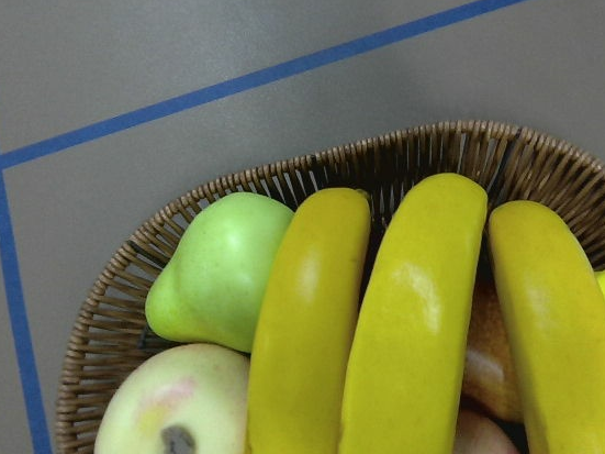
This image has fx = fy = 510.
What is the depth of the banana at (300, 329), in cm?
17.9
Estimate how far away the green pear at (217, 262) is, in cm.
22.9
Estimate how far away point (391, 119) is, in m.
0.30
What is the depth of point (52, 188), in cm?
30.7
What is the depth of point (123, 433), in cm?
19.9
